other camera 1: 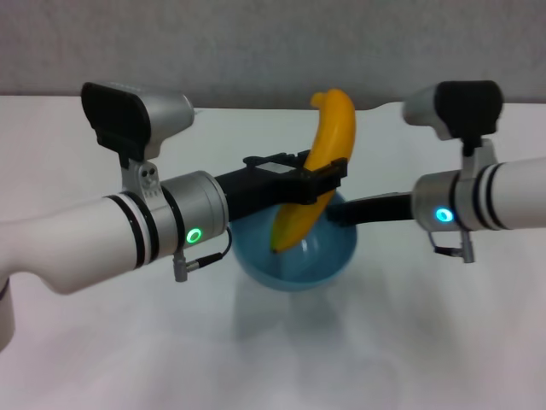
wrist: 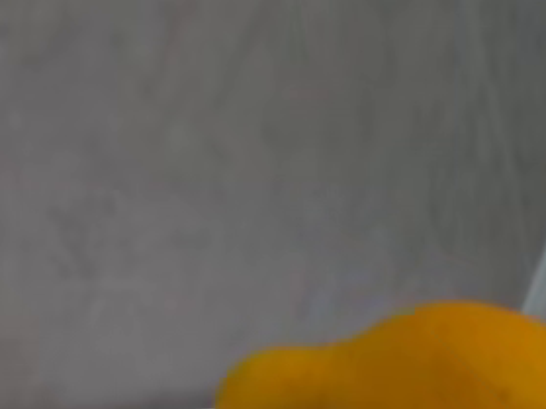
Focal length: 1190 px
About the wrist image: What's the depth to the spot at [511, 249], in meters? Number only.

0.864

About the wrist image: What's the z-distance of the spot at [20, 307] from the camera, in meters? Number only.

0.572

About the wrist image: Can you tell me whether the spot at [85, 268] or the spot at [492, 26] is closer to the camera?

spot at [85, 268]

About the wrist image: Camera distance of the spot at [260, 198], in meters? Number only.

0.649

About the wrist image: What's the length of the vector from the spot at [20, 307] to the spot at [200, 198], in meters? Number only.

0.104

